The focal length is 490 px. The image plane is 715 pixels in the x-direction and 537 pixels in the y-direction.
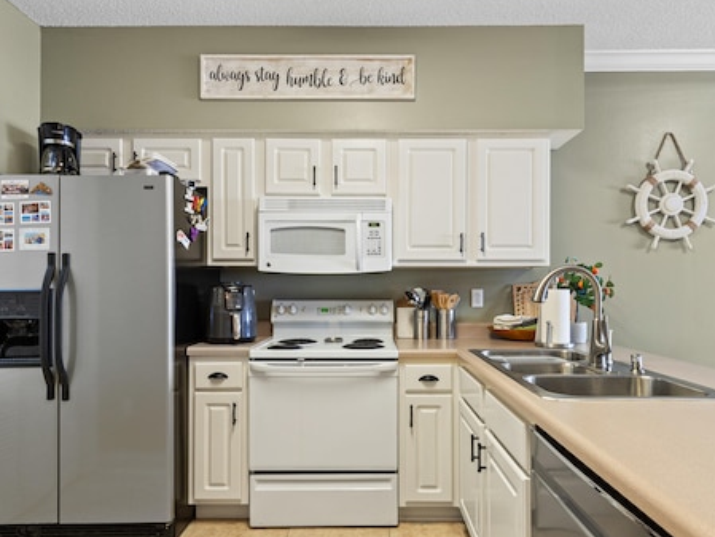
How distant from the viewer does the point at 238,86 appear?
282cm

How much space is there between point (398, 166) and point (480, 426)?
1515mm

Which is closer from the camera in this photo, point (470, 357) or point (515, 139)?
point (470, 357)

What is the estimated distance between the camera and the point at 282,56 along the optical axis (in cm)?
283

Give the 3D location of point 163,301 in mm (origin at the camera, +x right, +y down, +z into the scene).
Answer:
(-896, 158, 2296)

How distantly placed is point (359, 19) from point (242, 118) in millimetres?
839

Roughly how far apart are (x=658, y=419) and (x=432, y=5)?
7.62ft

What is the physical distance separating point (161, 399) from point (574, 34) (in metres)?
2.89

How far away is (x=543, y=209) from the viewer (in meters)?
2.77

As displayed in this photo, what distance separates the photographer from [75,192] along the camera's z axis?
7.55 feet

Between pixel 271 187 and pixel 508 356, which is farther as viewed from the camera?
pixel 271 187

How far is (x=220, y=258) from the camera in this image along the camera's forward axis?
2830 mm

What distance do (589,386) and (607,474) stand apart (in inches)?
38.1

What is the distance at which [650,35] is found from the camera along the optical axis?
288 cm

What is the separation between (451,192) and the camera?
281 centimetres

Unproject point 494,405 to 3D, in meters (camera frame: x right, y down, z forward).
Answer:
(0.49, 0.49, 1.72)

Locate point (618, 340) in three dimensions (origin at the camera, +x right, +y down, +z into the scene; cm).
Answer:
(167, 46, 308)

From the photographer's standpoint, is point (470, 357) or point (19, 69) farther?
point (19, 69)

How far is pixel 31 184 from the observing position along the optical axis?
7.57ft

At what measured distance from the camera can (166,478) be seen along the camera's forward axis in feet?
7.46

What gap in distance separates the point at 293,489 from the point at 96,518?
0.90 m
